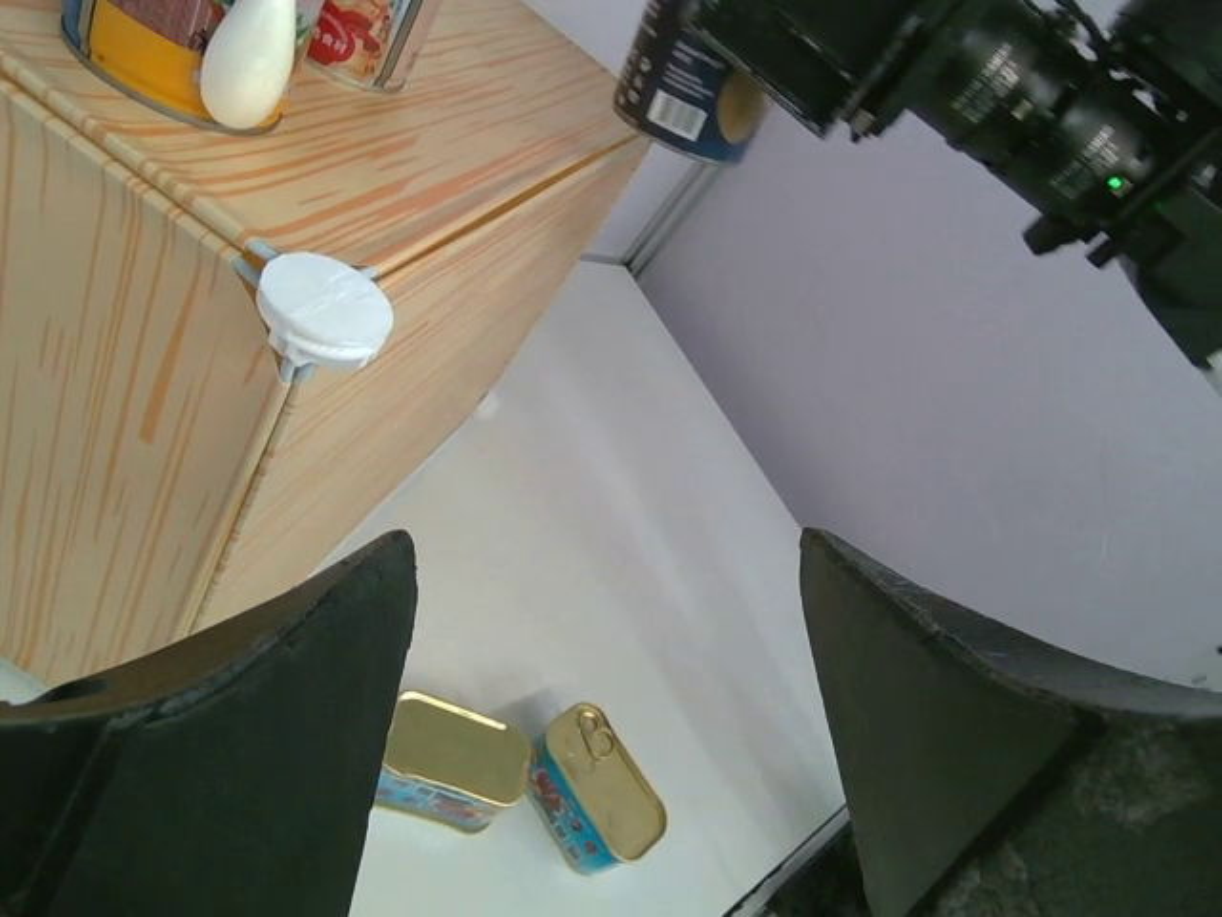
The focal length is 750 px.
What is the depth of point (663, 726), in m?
0.60
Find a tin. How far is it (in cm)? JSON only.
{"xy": [680, 94], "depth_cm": 33.2}
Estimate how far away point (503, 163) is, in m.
0.33
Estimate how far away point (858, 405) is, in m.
0.91
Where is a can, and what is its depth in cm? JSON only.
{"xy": [592, 793], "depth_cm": 47.4}
